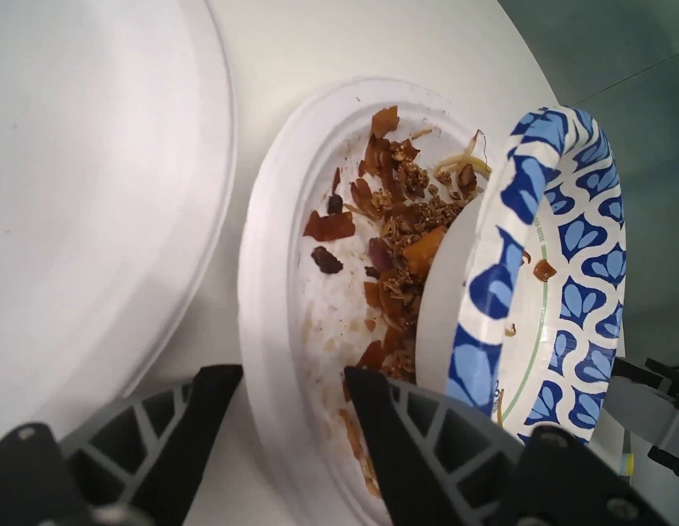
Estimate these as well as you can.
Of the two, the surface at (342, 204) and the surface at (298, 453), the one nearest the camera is the surface at (298, 453).
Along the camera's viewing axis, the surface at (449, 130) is 22.0 centimetres out.
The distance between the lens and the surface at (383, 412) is 9.3 centimetres.
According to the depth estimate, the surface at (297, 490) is 9.8 centimetres from the camera.
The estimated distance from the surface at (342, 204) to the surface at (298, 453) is 10.5 centimetres.
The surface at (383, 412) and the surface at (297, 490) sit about 3.6 centimetres from each other.
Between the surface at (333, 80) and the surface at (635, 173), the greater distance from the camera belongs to the surface at (635, 173).
